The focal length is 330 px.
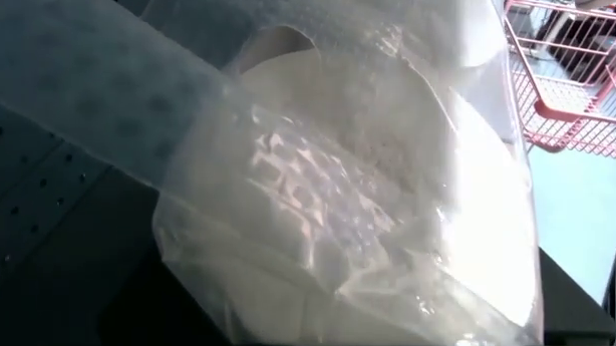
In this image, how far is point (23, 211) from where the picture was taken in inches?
9.20

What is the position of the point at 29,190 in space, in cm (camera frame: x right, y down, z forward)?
(-19.7, 1.2, 23.4)

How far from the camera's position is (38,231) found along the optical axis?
0.249m

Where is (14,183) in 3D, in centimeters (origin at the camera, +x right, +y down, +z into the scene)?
(-19.8, 0.7, 22.3)

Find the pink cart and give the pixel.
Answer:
[581, 80]

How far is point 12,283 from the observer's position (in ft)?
0.764

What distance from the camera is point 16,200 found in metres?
0.227

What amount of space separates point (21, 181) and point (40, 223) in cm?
3.9

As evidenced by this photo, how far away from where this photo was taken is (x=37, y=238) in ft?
0.814

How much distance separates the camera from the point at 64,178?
0.856ft

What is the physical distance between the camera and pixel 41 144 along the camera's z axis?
23.6cm

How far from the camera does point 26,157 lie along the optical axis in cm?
22.8
